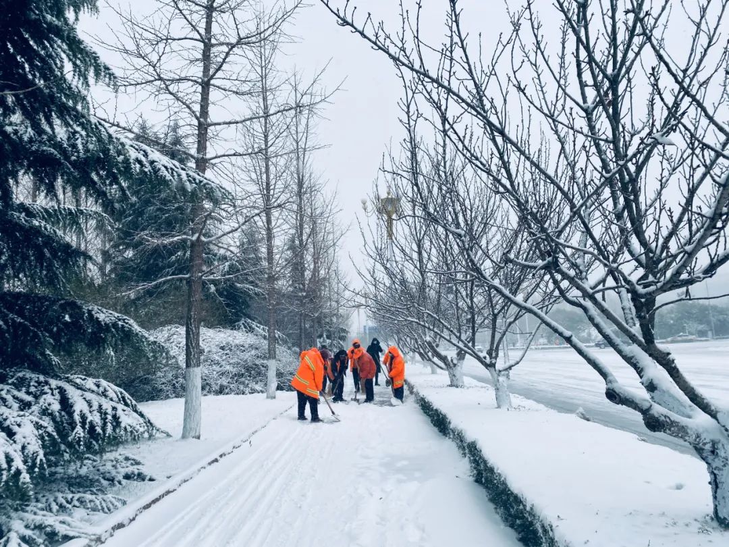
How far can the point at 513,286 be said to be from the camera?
7.32 metres

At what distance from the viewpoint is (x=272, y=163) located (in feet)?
39.5

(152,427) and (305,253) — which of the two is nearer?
(152,427)

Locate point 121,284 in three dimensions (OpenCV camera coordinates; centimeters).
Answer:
(-783, 36, 1391)

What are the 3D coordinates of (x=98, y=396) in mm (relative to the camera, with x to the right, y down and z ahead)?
(-2409, 1117, 3918)

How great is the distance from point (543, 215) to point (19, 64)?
5.23 m

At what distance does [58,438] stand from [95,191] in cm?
253

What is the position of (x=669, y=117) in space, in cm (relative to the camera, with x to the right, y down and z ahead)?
(205, -105, 290)

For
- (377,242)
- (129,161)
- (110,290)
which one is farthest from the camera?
(110,290)

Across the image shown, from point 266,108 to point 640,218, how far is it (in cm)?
1061

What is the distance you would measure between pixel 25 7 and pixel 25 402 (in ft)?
12.3

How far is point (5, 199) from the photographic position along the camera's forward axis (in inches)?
164

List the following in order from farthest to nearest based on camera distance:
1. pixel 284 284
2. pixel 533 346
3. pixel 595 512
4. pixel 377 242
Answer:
pixel 533 346
pixel 284 284
pixel 377 242
pixel 595 512

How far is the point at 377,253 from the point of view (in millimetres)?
9414

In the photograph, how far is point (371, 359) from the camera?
41.0 feet

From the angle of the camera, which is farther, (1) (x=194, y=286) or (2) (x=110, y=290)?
(2) (x=110, y=290)

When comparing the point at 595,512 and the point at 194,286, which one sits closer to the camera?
the point at 595,512

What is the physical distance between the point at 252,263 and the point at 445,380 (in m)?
9.76

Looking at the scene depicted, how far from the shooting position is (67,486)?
13.1 ft

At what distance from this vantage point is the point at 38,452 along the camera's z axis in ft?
9.87

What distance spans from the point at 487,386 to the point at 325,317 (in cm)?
1016

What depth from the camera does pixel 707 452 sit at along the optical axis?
2.69 m

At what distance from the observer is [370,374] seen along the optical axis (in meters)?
12.2
